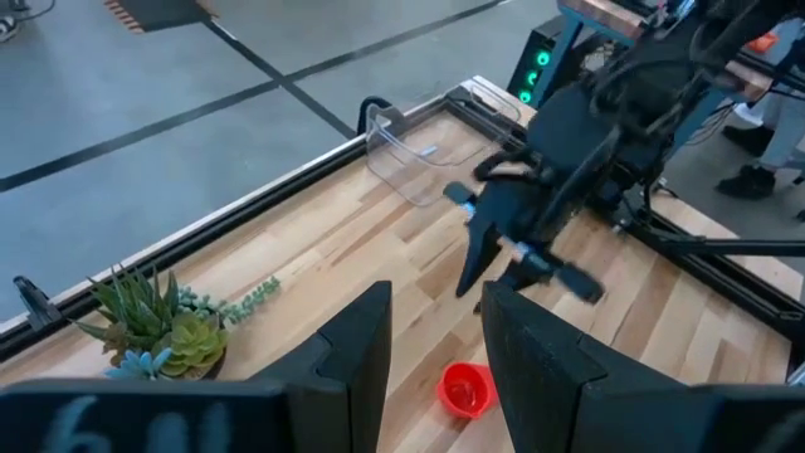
After a 90-degree clockwise rotation of the image, is the red cup located at (466, 389) positioned above or below the small potted plant located at (169, 326)?
Answer: Below.
Sweeping a vertical line from the image's left edge toward its right, would it reach the red cup located at (466, 389) before the small potted plant located at (169, 326)?
Answer: No.
